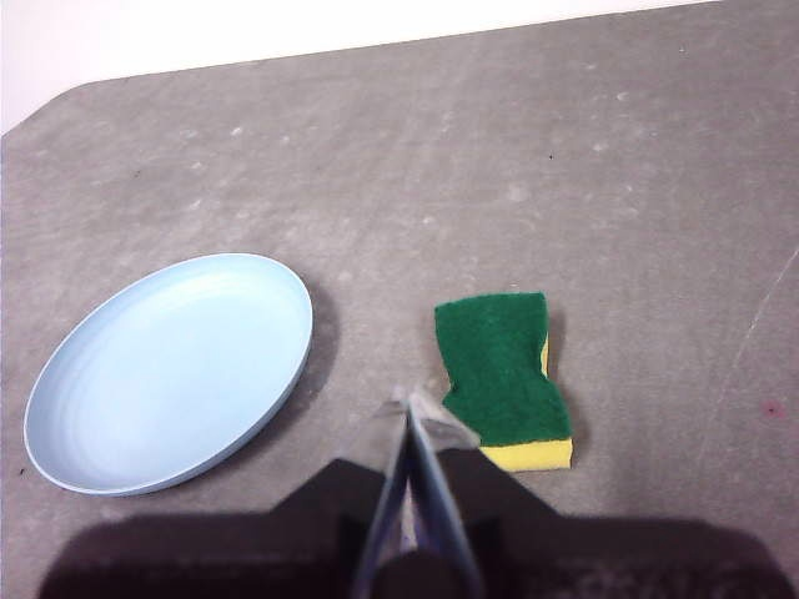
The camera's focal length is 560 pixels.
distance from the sponge at (502, 376) to the plate at (169, 367): 10 inches
measured depth of the sponge: 12 inches
the sponge size along longest axis: 4 inches
